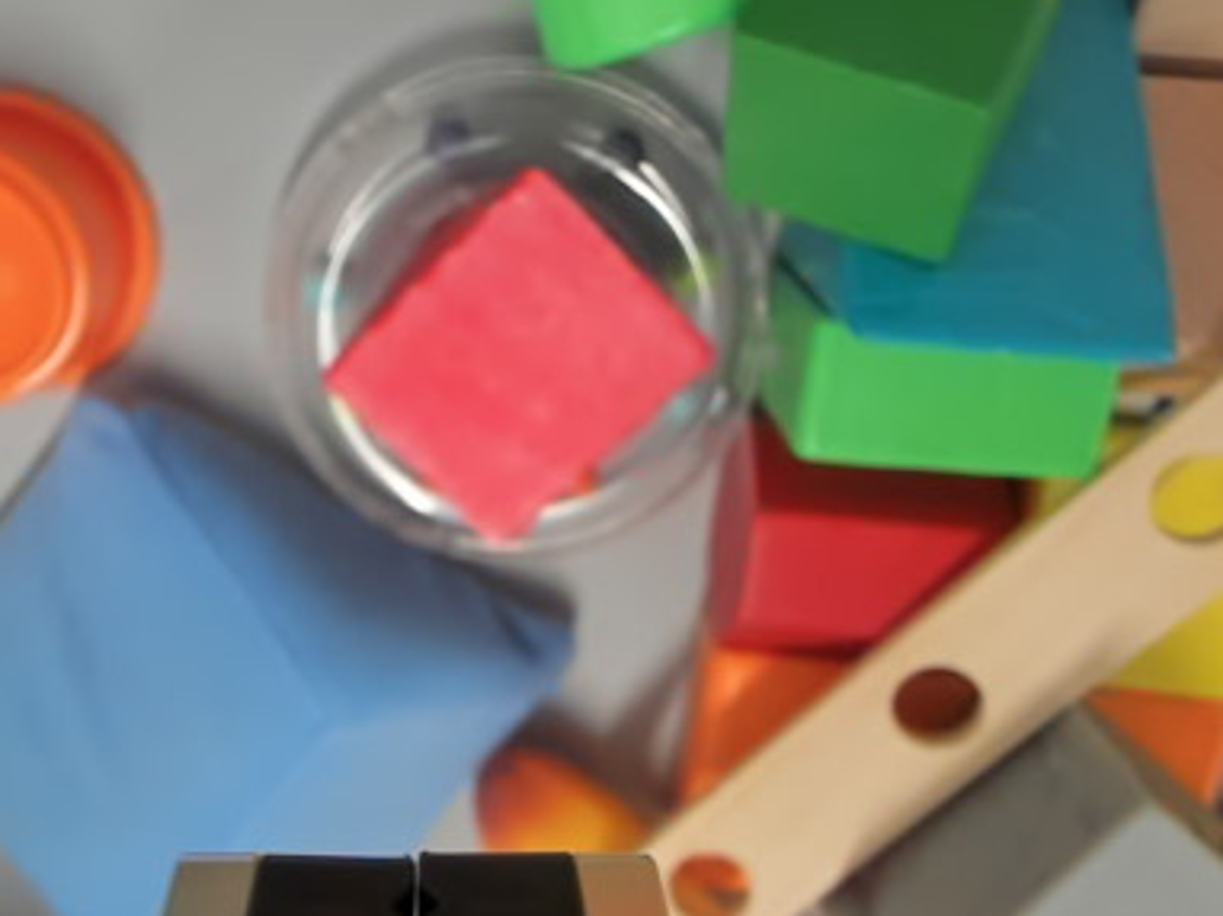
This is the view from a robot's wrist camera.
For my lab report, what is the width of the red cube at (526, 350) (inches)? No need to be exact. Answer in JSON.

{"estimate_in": 2}

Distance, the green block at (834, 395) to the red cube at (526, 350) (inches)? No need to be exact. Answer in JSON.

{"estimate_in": 2}

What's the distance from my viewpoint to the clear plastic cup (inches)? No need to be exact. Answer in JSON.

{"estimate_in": 10}

